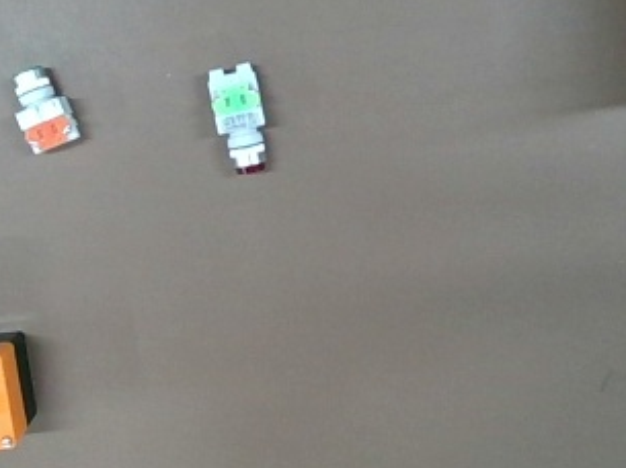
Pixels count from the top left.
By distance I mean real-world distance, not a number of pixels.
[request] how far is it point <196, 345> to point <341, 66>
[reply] roughly 0.258 meters
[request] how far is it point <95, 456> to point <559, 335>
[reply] roughly 0.406 meters
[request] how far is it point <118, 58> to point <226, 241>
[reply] roughly 0.170 meters
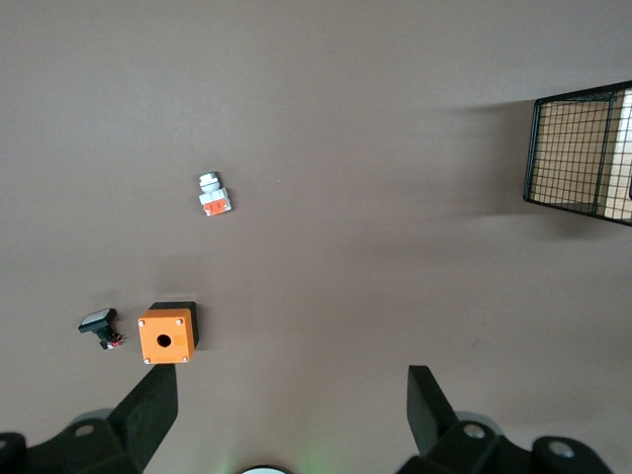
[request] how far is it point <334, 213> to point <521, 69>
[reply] roughly 0.356 meters
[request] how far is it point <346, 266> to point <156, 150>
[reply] roughly 0.347 meters
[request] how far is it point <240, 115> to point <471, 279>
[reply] roughly 0.460 meters
